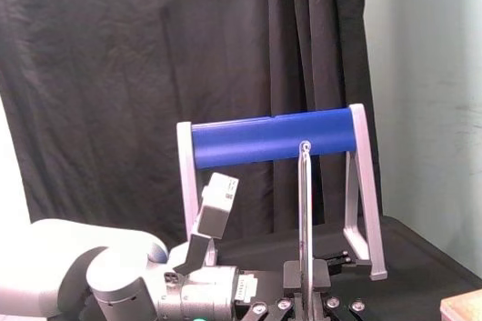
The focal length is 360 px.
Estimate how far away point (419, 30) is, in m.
1.061
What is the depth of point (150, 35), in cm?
122.3
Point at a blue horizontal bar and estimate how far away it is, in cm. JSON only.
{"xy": [266, 138], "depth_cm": 56.7}
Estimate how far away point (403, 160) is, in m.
1.268
